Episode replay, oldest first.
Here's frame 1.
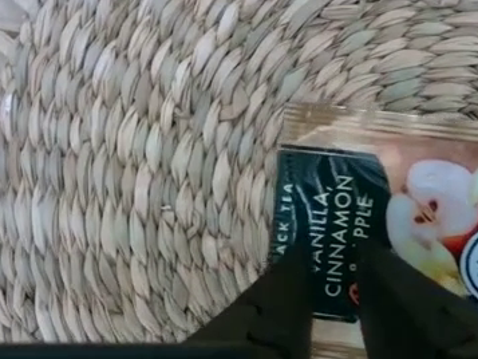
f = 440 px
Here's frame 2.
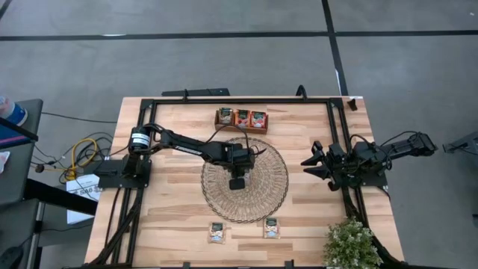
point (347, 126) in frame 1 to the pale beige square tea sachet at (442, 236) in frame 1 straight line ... 3.8 cm
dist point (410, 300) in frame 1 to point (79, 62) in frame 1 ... 10.8 cm
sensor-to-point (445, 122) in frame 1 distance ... 10.8 cm
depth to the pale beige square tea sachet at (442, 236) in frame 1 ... 10.5 cm
